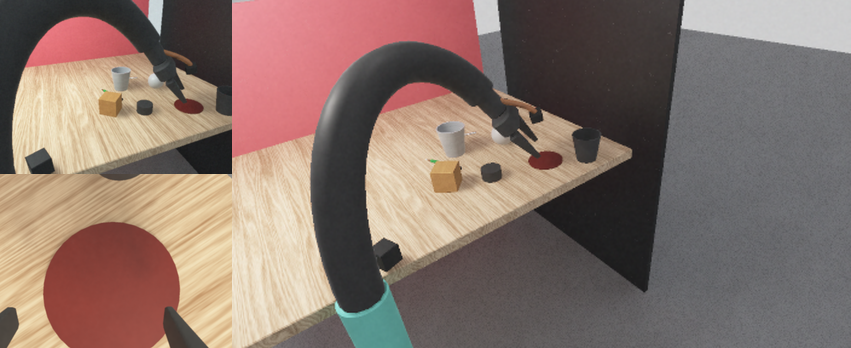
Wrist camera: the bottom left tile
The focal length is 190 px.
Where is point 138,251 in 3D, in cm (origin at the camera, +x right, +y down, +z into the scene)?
(1.6, -0.7, 13.6)

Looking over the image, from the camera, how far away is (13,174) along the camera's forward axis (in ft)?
0.571

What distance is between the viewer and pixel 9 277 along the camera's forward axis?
0.150m

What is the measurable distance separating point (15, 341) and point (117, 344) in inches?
2.95

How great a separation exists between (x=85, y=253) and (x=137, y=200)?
0.058m

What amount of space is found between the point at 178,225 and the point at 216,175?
50 millimetres

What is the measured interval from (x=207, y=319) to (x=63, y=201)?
140mm

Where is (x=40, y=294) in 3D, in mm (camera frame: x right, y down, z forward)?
(-56, 25, 143)

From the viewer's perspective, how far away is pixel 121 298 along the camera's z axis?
130 millimetres

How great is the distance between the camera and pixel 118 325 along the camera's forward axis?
126 mm

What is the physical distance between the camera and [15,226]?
160mm

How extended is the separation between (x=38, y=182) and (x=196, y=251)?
0.471 feet

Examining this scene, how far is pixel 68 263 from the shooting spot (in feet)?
0.464

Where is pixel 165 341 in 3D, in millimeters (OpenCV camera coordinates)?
(32, 52, 124)

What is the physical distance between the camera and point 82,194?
15.9 centimetres

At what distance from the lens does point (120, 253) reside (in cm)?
13.8

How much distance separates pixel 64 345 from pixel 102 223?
0.302ft

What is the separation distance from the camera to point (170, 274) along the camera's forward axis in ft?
0.425
